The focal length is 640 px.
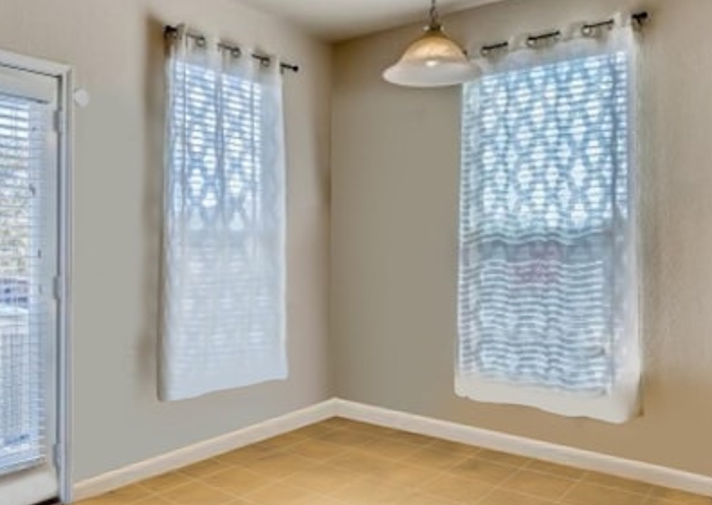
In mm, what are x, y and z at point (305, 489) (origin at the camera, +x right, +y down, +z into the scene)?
(-264, 1193, 3266)

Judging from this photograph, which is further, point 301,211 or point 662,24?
point 301,211

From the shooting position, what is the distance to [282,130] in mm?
3920

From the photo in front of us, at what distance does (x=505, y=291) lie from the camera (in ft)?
12.4

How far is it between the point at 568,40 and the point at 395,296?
184 cm

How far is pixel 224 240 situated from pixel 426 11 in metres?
1.91

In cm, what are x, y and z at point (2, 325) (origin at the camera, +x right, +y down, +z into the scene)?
(-152, 32, 262)

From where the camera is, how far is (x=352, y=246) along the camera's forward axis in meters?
4.54

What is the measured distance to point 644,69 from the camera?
3434 mm

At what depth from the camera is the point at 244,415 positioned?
3909 millimetres

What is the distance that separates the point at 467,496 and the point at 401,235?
1.69 meters

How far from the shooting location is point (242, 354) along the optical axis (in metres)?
3.72

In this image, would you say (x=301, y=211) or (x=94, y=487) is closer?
(x=94, y=487)

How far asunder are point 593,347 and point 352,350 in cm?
166

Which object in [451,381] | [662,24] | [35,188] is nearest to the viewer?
[35,188]

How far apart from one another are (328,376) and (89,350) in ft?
6.62

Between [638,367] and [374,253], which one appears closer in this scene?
[638,367]

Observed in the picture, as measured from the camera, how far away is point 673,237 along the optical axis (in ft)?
11.1

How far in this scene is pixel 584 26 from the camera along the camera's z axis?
349 cm

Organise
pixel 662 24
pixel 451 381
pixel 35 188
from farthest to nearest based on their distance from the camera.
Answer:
1. pixel 451 381
2. pixel 662 24
3. pixel 35 188

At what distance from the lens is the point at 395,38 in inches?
170

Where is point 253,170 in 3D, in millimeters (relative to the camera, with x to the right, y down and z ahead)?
(-616, -488, 3754)

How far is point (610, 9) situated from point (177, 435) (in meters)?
3.24
